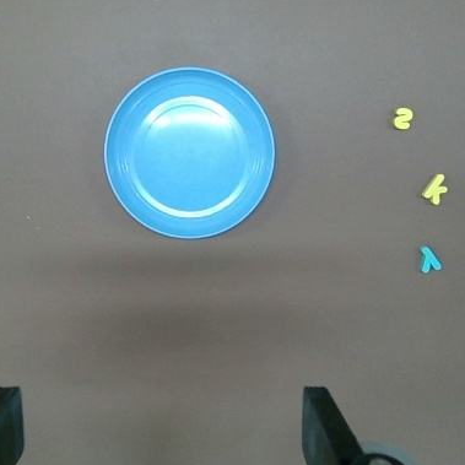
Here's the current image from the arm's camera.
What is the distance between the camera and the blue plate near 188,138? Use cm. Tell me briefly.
Depth: 56.4 centimeters.
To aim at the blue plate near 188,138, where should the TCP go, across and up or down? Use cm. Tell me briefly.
You'd go 0.3 centimeters right and 12.1 centimeters up.
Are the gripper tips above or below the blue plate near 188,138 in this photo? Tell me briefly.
In the photo, the gripper tips are below the blue plate near 188,138.
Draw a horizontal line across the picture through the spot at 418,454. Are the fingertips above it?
Yes.
